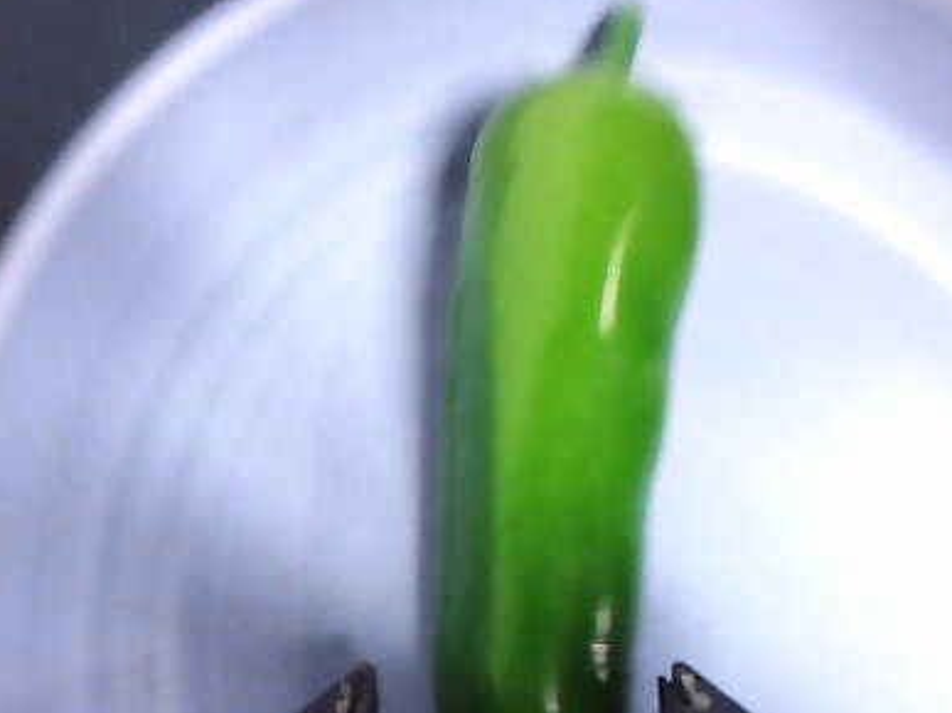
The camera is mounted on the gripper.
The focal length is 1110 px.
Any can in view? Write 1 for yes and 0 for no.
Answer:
0
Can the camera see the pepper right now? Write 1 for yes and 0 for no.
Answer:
1
